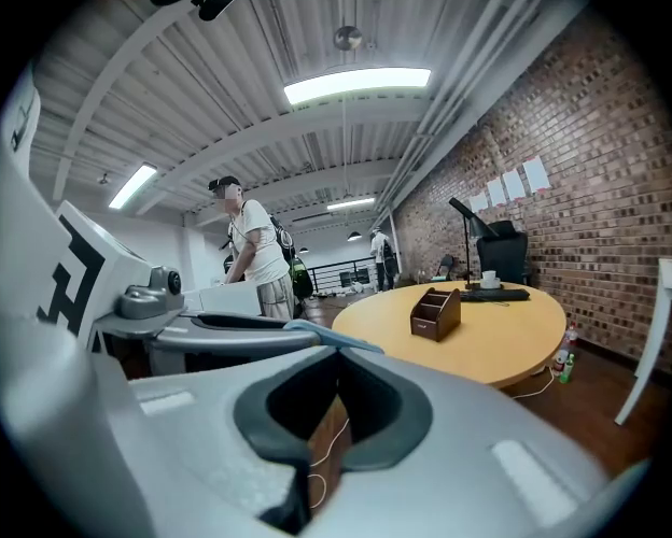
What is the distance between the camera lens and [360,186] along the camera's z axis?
402.5 cm

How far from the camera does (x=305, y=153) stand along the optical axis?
2.48 metres

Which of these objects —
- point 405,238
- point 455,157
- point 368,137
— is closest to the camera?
point 455,157

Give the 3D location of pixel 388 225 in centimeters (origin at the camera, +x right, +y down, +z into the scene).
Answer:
(164.9, -137.9, 488.8)

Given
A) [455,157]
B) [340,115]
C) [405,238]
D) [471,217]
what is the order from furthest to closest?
[405,238] > [455,157] > [340,115] > [471,217]

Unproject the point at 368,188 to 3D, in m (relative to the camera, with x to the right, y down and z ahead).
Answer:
(0.917, -2.251, 4.216)

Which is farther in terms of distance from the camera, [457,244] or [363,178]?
[363,178]

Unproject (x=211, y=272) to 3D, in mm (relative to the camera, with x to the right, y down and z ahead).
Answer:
(-3476, 117, 3914)

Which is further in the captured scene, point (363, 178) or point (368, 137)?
point (363, 178)

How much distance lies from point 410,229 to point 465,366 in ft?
14.07

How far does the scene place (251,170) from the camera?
2589 millimetres

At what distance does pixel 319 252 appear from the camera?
485.1cm

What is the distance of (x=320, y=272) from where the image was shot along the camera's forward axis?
15.675 ft

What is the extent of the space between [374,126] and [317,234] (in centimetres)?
325.2

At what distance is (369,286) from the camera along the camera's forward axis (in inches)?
176.38

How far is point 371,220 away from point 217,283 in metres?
4.72

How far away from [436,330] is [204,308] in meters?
1.19

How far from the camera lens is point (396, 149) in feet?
8.52

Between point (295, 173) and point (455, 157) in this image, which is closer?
point (455, 157)

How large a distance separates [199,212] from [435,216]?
5.55 meters

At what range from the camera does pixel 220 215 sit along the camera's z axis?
11.170 feet

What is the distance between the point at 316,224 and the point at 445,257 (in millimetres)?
3541

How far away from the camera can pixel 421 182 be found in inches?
113.95
